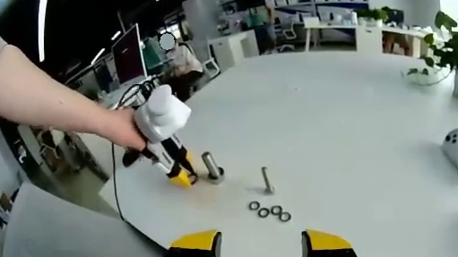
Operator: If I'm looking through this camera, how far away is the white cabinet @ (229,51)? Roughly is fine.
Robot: About 3212mm.
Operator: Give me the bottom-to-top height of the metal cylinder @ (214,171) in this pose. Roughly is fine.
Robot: It's 65mm tall.
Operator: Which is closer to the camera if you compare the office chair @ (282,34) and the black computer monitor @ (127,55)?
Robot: The black computer monitor.
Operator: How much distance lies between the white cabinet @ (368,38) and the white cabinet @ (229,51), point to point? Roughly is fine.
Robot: It comes to 2442mm.
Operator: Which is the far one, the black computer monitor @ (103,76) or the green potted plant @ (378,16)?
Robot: It would be the black computer monitor.
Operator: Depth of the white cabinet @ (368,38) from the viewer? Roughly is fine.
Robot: 2018mm from the camera.
